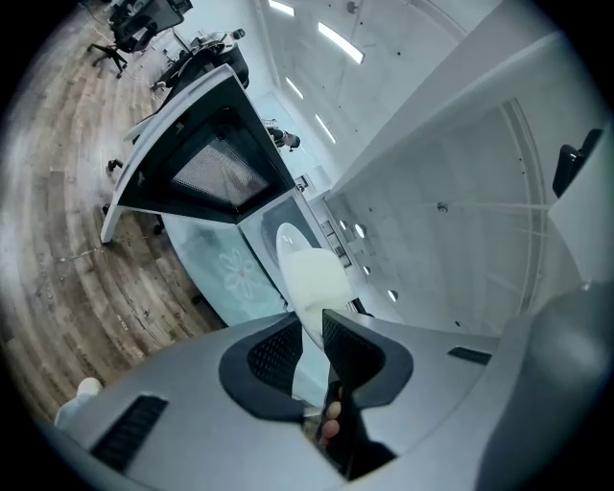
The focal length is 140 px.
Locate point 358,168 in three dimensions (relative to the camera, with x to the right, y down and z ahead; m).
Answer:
(0.905, -1.323, 2.349)

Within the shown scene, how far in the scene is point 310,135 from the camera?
13.925 feet

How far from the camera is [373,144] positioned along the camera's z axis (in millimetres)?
1564

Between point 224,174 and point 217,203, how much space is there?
9.8 centimetres

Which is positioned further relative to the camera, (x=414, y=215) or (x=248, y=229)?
(x=414, y=215)

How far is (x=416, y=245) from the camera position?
2.80 metres

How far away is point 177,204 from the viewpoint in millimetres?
212

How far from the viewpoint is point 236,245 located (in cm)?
42.6

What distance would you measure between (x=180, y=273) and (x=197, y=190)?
3.198 feet

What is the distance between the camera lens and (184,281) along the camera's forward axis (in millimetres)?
837

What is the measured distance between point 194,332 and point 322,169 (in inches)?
217.53

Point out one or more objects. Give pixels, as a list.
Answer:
- plate [310,277]

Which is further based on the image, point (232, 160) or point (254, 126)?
point (232, 160)

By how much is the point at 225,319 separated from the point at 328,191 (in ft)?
17.29

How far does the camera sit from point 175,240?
29.7 cm

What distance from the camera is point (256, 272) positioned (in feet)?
1.48

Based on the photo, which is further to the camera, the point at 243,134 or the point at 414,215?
the point at 414,215

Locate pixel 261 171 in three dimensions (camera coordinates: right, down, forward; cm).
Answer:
(-10.1, -15.7, 29.3)
